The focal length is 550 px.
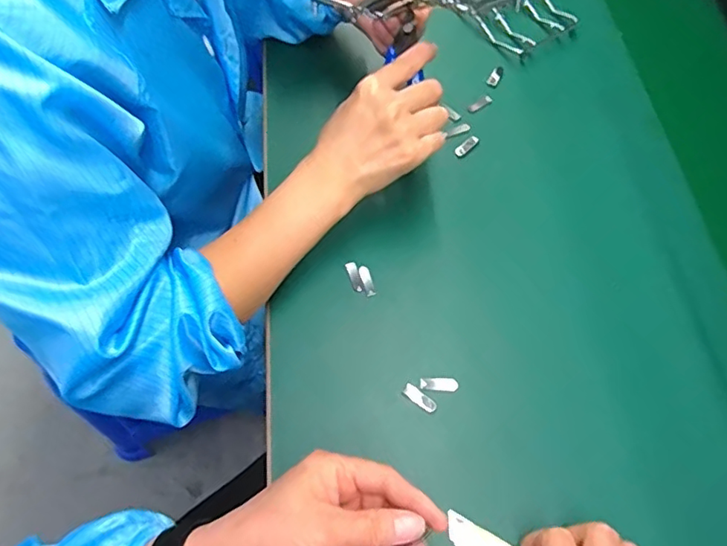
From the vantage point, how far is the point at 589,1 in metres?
0.641

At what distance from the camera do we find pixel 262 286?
425 millimetres

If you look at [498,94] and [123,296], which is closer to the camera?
[123,296]

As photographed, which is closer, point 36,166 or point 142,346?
point 36,166

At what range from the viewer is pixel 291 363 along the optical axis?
0.434 m

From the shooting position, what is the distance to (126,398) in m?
0.400

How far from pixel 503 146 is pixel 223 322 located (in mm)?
324

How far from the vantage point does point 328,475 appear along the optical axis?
33.1cm

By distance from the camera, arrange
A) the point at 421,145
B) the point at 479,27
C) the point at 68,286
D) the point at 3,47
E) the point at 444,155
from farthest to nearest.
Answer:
the point at 479,27, the point at 444,155, the point at 421,145, the point at 68,286, the point at 3,47

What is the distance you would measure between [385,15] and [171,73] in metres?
0.182

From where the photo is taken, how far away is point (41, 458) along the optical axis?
3.829 feet

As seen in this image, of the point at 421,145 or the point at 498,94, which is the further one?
the point at 498,94

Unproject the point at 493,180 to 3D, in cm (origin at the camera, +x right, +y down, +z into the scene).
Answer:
(12.4, -8.8, 52.5)

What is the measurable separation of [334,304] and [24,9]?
281 millimetres

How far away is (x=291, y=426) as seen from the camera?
412mm

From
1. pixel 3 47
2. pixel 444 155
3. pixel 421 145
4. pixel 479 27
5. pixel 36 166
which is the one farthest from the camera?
pixel 479 27

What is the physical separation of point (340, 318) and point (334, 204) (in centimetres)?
9.4

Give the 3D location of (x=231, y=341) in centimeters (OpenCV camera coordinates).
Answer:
(-9.6, 5.0, 40.2)

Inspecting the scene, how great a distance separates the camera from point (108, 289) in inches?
13.90

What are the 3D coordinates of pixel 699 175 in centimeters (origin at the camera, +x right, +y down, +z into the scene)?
(38.7, -11.3, 63.5)

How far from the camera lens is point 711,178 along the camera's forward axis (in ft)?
2.060

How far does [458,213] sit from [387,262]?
86 mm

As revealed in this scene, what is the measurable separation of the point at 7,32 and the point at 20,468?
1.152 meters
